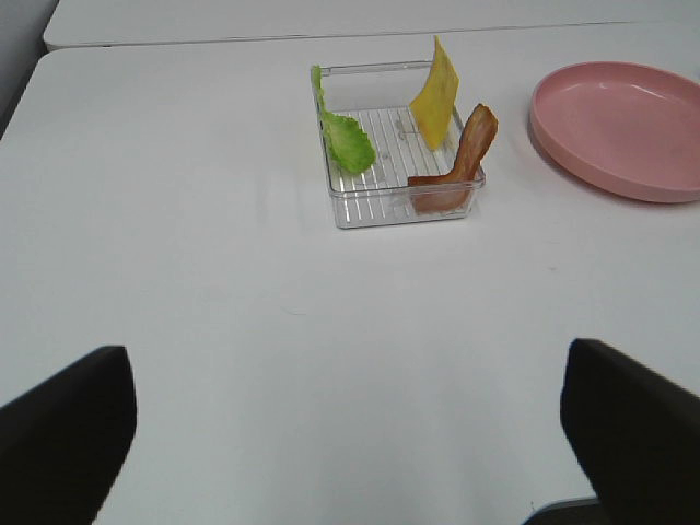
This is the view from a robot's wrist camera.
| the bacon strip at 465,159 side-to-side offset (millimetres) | right: 108 |
